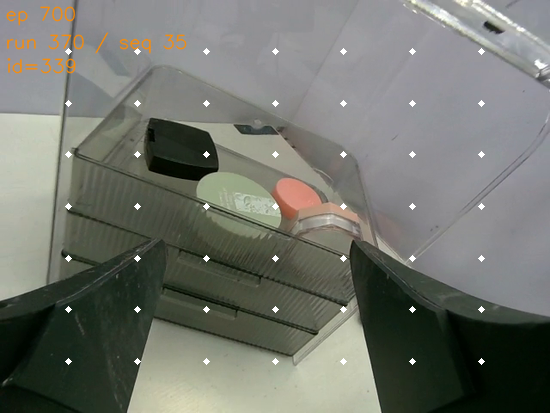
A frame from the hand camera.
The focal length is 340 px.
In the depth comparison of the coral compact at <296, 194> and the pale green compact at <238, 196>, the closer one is the pale green compact.
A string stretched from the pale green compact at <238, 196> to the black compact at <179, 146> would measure 83 mm.
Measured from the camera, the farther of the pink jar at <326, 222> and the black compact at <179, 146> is the black compact.
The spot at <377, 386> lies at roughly 113 mm from the camera.
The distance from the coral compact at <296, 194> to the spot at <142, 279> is 244 mm.
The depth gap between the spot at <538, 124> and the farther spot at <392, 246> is 179 mm.
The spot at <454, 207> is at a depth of 603 mm.
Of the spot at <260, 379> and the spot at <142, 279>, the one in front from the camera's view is the spot at <142, 279>.
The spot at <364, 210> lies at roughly 304 mm from the camera.
